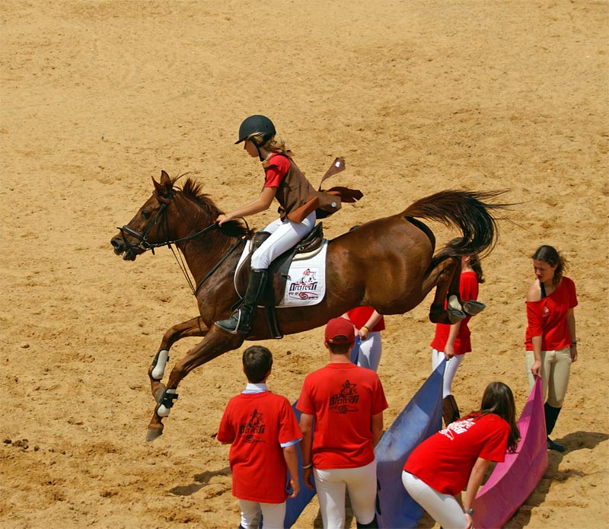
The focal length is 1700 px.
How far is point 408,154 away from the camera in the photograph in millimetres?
31891

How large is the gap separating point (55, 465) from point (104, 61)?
73.3 ft

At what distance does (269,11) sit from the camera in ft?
138

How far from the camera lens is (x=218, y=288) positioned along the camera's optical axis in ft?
59.3

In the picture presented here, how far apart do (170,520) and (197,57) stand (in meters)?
23.9

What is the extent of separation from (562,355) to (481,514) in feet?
11.7

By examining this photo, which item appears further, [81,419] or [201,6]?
[201,6]

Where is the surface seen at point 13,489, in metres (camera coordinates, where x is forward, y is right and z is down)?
(16.16, -2.77, 2.14)

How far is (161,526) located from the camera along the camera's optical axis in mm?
15484

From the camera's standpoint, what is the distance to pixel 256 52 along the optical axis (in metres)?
38.9

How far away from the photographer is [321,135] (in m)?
33.2

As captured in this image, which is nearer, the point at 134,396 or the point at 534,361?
the point at 534,361

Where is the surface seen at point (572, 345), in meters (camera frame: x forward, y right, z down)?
(17.61, 2.78, 0.84)

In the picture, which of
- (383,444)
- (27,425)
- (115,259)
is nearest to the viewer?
(383,444)

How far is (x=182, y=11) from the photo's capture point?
42.1 m

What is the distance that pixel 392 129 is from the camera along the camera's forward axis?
3347 cm

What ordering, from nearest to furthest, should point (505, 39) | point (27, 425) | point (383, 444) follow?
point (383, 444), point (27, 425), point (505, 39)

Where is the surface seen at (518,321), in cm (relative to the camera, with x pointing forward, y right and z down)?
(2398, 303, 81)

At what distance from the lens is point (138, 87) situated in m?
36.7

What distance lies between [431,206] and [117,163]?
14.5 metres

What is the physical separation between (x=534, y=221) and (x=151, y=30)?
49.8ft

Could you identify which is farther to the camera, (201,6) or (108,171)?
(201,6)

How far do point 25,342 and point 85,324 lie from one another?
1.50 m
